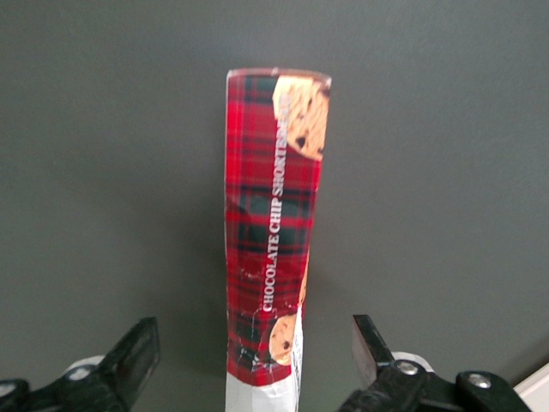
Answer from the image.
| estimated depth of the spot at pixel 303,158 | 14.4cm. |
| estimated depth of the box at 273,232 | 15.4cm. |
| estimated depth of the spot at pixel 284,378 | 18.5cm. |
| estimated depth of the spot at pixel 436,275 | 24.8cm. |
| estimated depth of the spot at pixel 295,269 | 16.4cm. |
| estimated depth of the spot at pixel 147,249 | 25.1cm. |
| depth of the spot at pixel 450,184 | 22.8cm. |
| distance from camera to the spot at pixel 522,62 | 20.4cm. |
